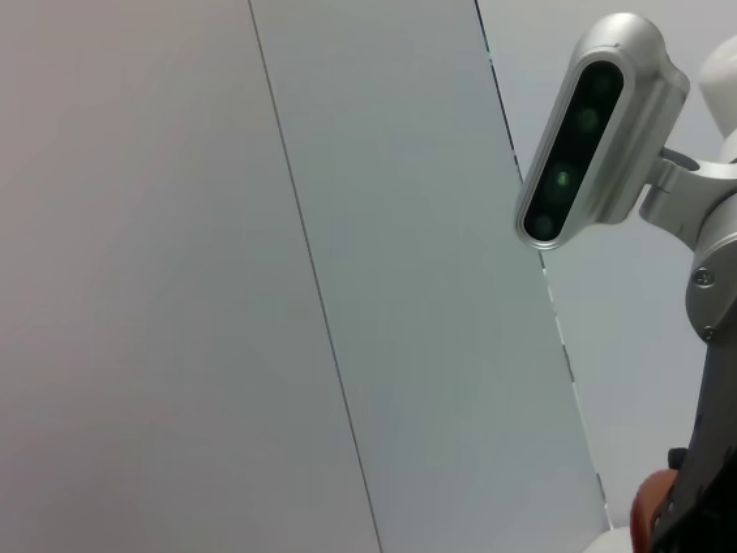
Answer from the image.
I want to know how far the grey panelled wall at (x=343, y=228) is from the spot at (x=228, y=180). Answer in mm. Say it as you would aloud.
one hundred fourteen millimetres
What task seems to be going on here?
No clear task, nothing being handled
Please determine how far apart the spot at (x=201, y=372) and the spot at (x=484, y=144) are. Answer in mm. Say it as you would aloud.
four hundred forty-seven millimetres
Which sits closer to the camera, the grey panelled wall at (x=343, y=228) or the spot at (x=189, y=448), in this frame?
the spot at (x=189, y=448)
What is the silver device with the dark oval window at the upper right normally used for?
It looks like a depth camera, normally used to sense the shape and distance of things in front of it.
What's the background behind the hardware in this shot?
It's a plain, pale grey surface made of flat panels with thin dark seams between them.
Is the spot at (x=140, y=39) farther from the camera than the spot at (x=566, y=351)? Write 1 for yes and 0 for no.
0
